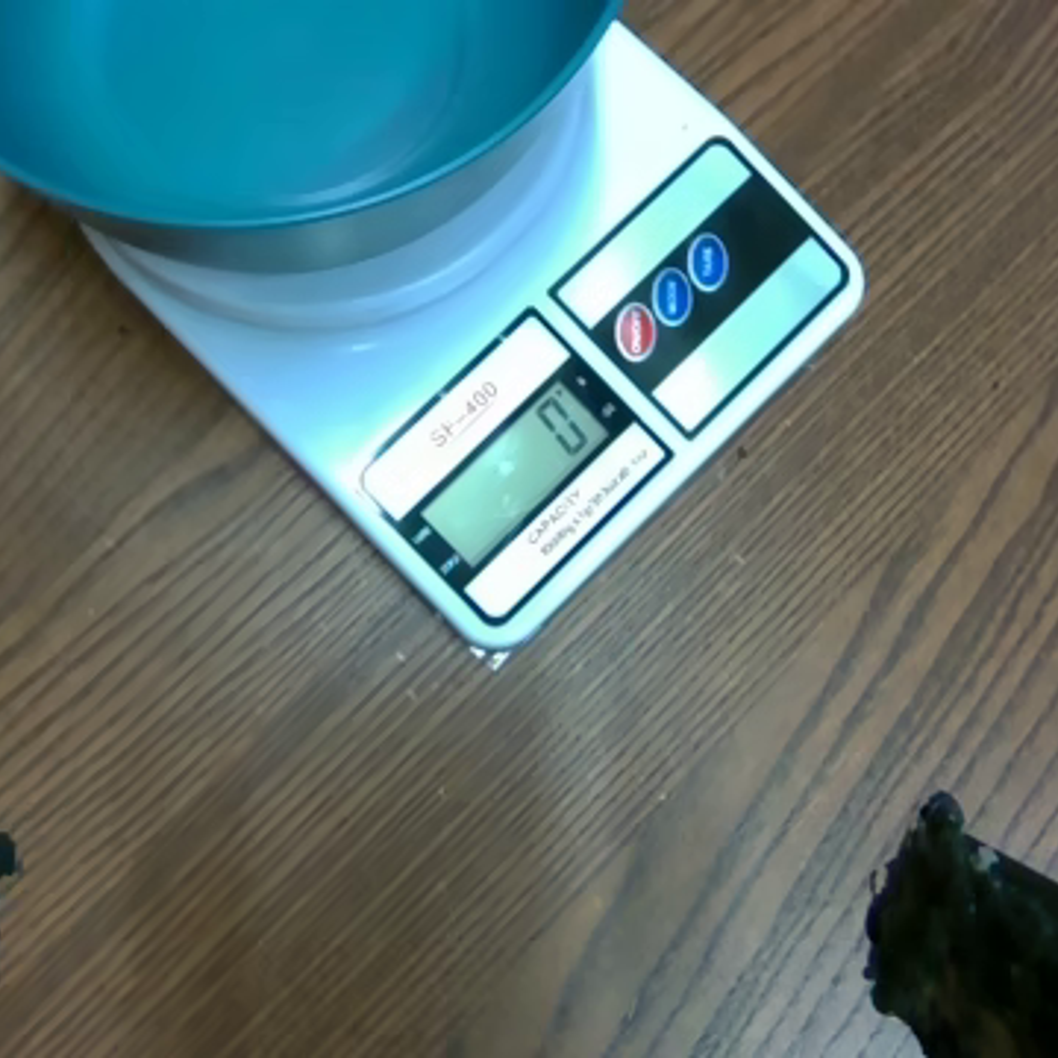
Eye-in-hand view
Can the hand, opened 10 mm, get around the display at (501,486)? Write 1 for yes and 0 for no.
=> 0
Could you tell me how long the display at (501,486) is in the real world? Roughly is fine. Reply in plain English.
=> At its longest, the display at (501,486) measures roughly 51 mm.
